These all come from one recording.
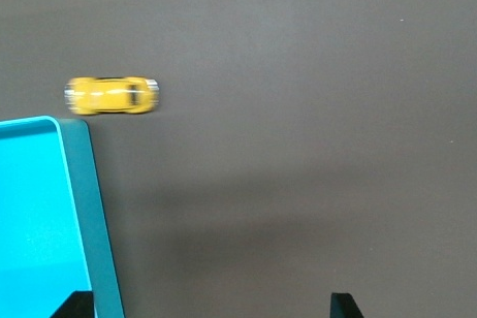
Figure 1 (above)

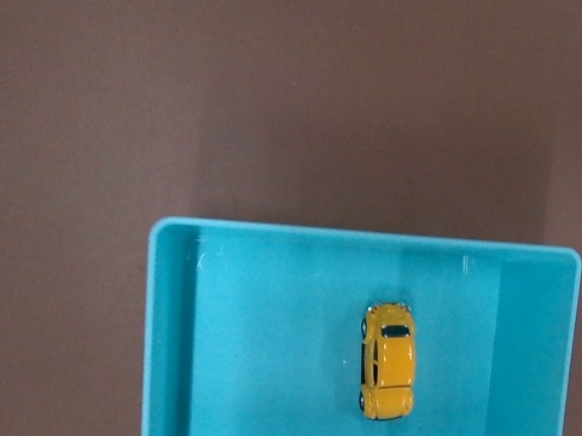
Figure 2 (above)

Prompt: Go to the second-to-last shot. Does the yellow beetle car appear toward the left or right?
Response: left

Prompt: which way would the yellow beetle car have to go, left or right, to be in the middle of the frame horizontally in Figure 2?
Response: left

